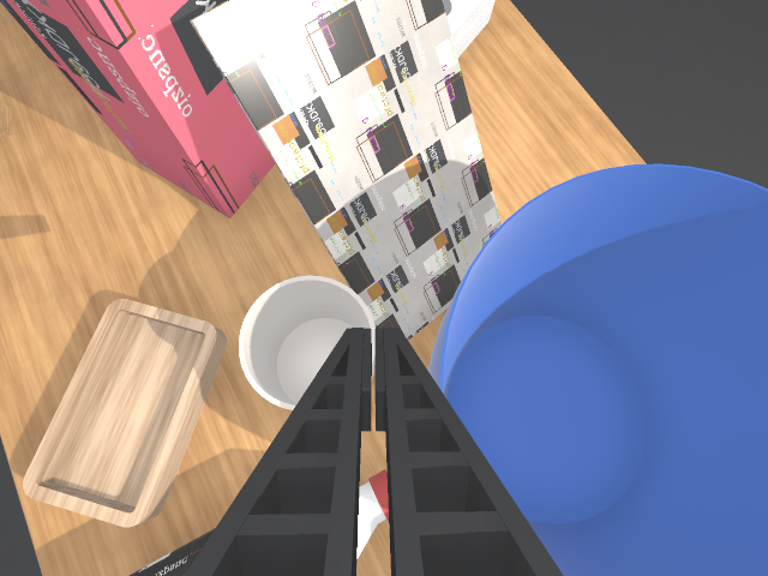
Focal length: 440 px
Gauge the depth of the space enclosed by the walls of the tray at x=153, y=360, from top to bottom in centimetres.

1.8 centimetres.

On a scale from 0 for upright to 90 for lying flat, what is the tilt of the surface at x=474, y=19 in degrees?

1°.

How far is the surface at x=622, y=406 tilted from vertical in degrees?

90°.

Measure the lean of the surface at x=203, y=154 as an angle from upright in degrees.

0°.

